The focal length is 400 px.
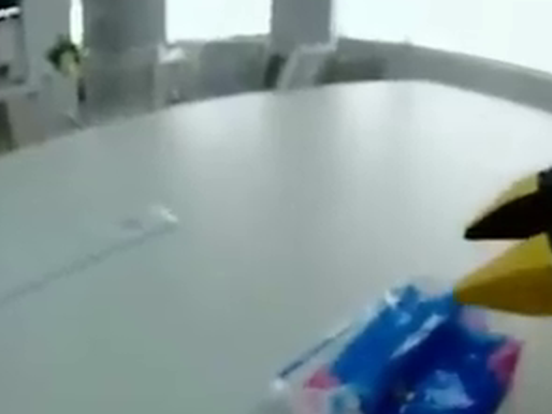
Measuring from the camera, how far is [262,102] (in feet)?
3.39

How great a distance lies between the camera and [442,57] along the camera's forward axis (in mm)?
2109

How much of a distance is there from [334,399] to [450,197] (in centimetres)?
37.0

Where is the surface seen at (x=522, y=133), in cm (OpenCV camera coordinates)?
(63.2, -21.2, 88.3)

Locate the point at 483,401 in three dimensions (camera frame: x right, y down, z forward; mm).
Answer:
(112, 104, 175)

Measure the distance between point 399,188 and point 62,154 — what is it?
600mm

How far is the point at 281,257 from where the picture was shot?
1.114 ft

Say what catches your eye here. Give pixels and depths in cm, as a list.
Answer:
- white table (79,328): 25.5 cm
- blue packet (401,384): 18.2 cm

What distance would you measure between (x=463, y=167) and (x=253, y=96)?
717mm

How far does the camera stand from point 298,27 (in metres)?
2.81

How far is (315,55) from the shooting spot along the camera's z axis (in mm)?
1336

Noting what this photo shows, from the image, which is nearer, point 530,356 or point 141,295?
point 530,356

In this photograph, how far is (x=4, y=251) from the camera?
358mm

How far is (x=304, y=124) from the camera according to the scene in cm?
78.9

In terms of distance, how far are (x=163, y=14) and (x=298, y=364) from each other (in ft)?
15.22

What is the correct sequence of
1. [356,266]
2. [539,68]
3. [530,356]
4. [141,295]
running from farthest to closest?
[539,68]
[356,266]
[141,295]
[530,356]

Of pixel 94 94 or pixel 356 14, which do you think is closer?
pixel 94 94

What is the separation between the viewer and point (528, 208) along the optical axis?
0.16 m
